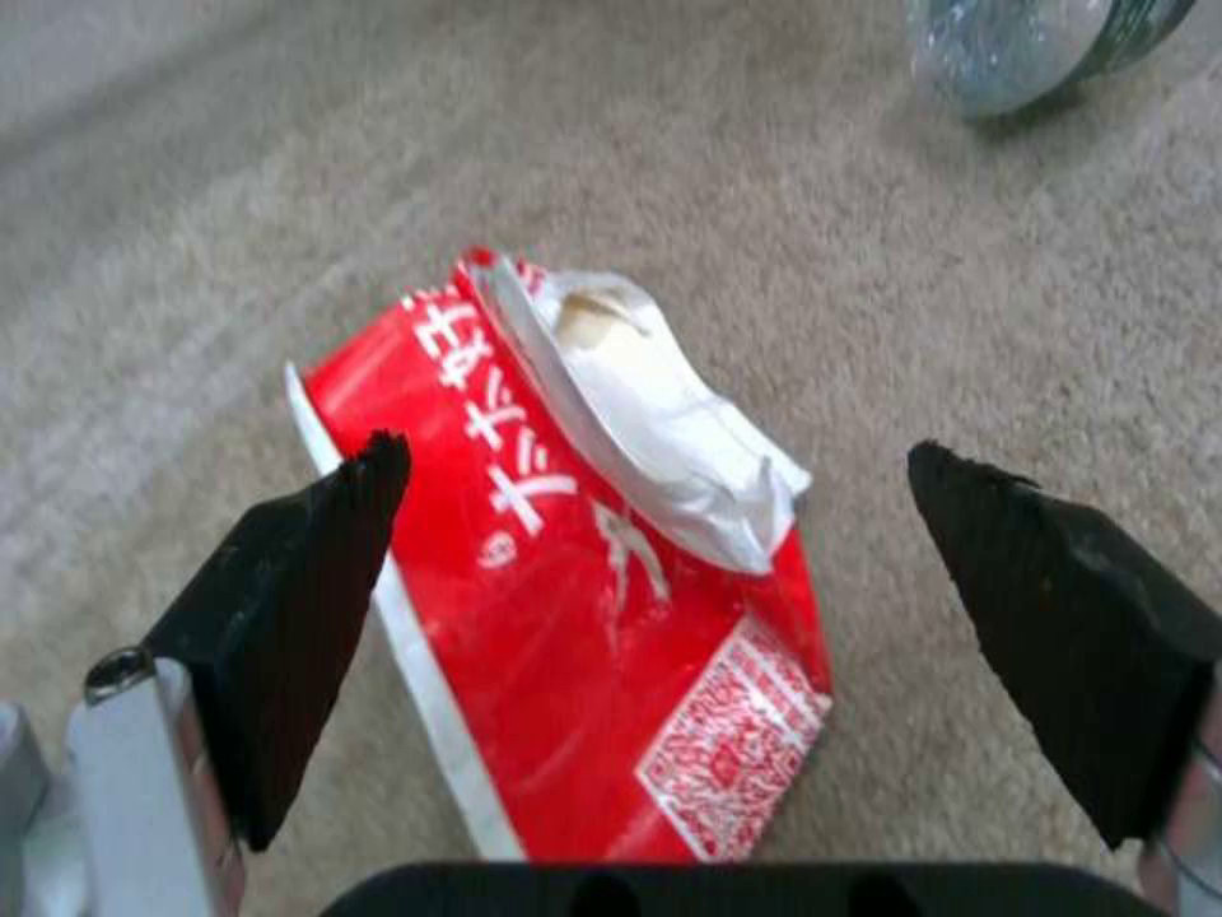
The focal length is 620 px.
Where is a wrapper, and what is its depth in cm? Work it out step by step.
Position in the image: (598, 575)
Endpoints: (391, 645), (806, 472)
Span in the image = sqrt((806 - 391)^2 + (645 - 472)^2) = 450 px
Real span ≈ 11.5 cm
Distance from the camera = focal length * real span / span in the image = 620 * 11.5 / 450 = 15.8 cm
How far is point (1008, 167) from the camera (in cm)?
22.8
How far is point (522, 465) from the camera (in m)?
0.171
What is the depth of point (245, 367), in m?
0.217
